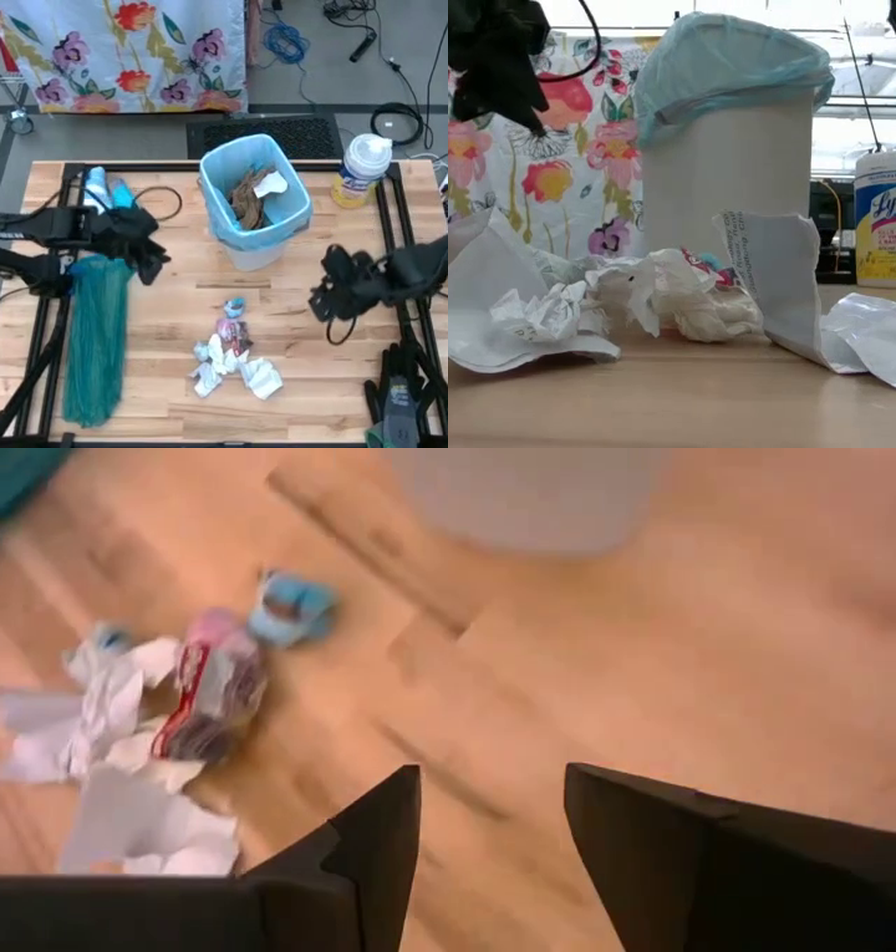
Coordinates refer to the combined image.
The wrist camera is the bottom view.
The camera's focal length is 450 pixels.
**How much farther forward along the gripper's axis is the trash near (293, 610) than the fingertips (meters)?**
Estimated 0.182 meters.

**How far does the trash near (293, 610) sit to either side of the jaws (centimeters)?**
Estimate: 10.6 centimeters to the left.

